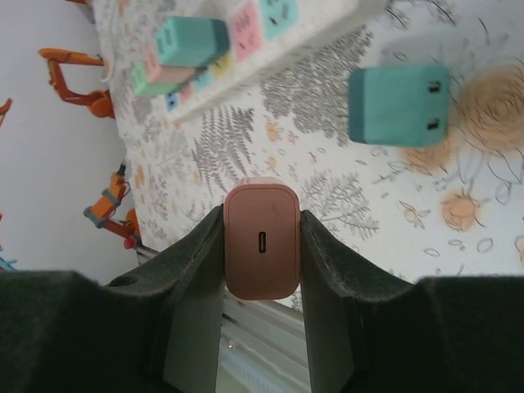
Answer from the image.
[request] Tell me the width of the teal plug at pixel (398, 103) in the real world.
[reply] Around 49 mm across.
